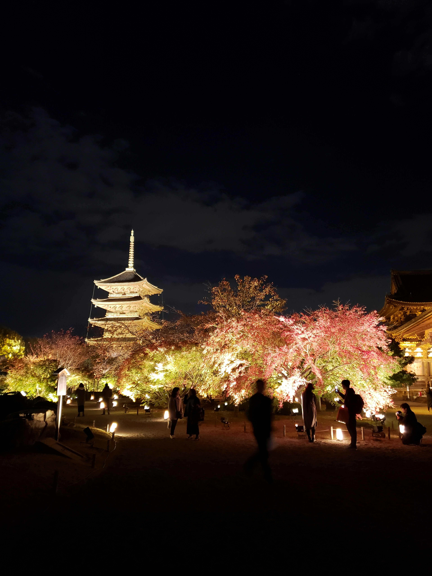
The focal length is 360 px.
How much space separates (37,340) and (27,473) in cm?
4845

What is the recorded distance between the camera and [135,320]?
4275 cm

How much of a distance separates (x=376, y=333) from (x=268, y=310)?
30.2 ft

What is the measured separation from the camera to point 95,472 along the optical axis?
7406mm

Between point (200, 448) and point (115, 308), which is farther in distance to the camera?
point (115, 308)

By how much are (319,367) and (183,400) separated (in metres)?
5.79

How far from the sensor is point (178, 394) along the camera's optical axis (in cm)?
1251

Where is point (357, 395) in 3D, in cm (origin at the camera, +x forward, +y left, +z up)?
(943, -373, -284)

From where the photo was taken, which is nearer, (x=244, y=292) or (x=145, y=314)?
(x=244, y=292)

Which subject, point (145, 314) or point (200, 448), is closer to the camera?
point (200, 448)

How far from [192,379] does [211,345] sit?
336 centimetres

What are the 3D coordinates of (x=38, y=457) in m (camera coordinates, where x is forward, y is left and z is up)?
(7.73, 3.85, -3.68)

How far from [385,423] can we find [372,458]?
7.60m

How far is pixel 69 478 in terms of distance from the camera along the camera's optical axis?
6.72 meters

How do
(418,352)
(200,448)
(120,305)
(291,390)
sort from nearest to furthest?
(200,448) < (291,390) < (418,352) < (120,305)

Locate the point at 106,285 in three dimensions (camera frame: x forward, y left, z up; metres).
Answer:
(45.66, 13.99, 0.31)

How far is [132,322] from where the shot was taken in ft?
139

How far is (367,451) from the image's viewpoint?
944 centimetres

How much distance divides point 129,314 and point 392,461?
39344 mm

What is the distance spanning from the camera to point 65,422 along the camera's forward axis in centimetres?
1304

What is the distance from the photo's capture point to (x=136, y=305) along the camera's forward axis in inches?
1750

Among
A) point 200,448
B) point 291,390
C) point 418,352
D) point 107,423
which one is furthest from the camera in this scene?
point 418,352

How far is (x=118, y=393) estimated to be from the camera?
29281 millimetres
